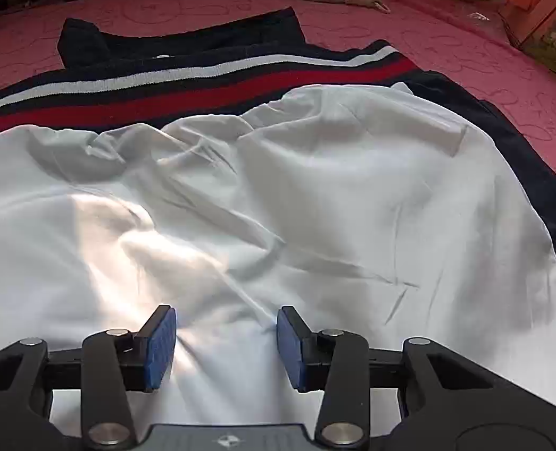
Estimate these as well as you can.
Q1. The pink table cloth at (469,53): less than 22cm from camera? Yes or no?
A1. No

Q2. Next: the spot at pixel (108,345) or the spot at pixel (60,261), which is closer to the camera?
A2. The spot at pixel (108,345)

Q3. What is the depth value of the spot at pixel (355,94)? Roughly is fine.
A3. 19cm

Q4. does the spot at pixel (510,220) sit further than 9cm away from the lens
Yes or no?
A4. Yes

Q5. The pink table cloth at (469,53) from the spot at pixel (510,220), distance? Roughly is fine.
A5. 29cm

Q6. What's the z-distance of the spot at pixel (351,143) from the camera? Roughly is fine.
A6. 17cm

